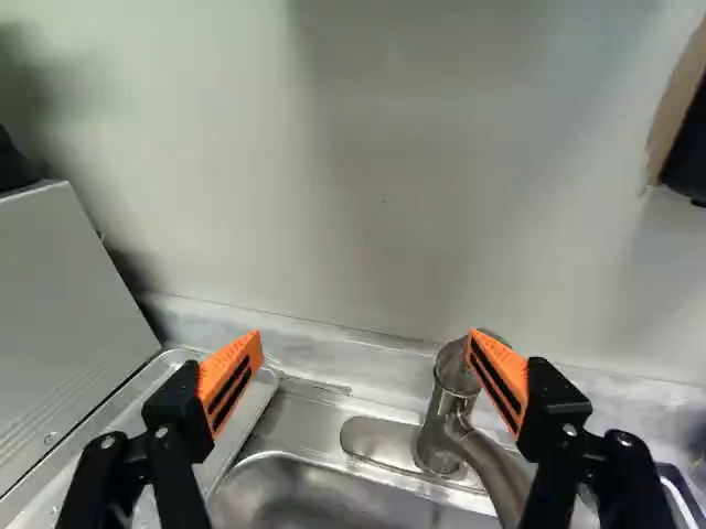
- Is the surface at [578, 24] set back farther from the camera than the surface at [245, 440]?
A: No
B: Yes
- A
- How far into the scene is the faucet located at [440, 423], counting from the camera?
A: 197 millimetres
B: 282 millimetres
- B
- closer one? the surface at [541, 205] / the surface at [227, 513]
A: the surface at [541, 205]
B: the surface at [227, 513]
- A
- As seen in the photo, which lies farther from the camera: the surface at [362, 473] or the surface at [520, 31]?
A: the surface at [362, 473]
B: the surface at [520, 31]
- A
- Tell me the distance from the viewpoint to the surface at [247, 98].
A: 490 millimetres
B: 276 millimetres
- B
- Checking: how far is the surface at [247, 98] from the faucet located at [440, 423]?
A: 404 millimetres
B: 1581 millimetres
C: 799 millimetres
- A
